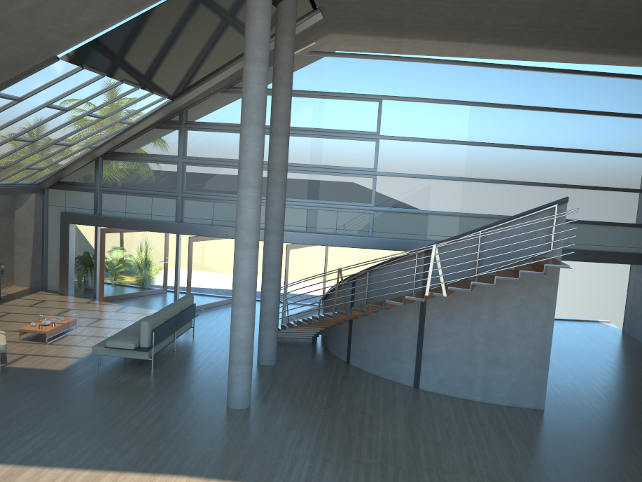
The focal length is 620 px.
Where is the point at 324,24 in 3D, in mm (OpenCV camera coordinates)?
(79, -4901, 14152)

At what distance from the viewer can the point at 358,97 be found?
15.3m

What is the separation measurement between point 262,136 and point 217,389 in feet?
14.2

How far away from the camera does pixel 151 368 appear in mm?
11326

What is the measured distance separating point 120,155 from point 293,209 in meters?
4.87

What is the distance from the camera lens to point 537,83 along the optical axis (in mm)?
15471

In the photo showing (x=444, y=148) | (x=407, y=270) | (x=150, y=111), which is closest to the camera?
(x=407, y=270)

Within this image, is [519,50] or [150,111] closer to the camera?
[150,111]

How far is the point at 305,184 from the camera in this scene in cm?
1566

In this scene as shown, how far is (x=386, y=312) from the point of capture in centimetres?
1160

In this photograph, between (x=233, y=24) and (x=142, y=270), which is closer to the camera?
(x=233, y=24)

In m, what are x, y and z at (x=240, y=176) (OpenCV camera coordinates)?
(-1.22, -0.97, 9.41)

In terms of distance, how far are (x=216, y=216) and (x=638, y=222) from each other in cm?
1092

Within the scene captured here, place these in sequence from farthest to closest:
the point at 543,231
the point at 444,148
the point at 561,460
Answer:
the point at 444,148 > the point at 543,231 > the point at 561,460

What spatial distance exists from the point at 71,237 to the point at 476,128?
11071mm

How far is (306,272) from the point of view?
16.4 metres

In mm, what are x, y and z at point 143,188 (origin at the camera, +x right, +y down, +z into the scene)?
(-4656, -1388, 16356)

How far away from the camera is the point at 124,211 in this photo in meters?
16.6

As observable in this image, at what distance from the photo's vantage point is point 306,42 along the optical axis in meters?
14.9

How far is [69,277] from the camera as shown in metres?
17.0

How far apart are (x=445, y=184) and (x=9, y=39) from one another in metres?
10.4

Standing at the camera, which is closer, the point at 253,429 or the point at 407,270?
the point at 253,429

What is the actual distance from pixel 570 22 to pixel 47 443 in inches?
474
